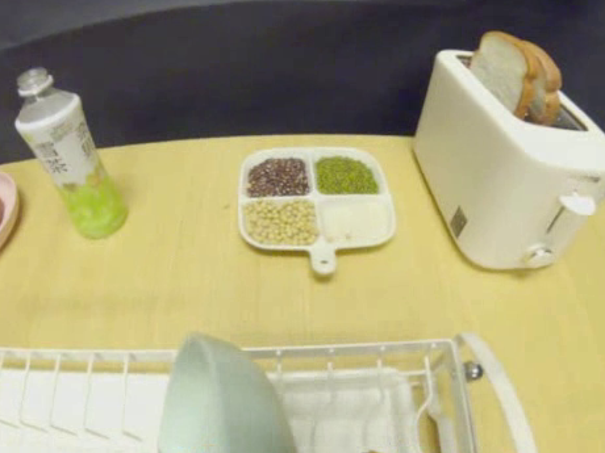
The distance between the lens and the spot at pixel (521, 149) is 31 centimeters.
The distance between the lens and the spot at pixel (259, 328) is 36 centimeters.
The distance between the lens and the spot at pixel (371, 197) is 48 centimeters.
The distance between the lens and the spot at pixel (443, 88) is 42 centimeters.
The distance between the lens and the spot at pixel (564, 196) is 32 centimeters.
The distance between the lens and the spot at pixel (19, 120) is 30 centimeters.
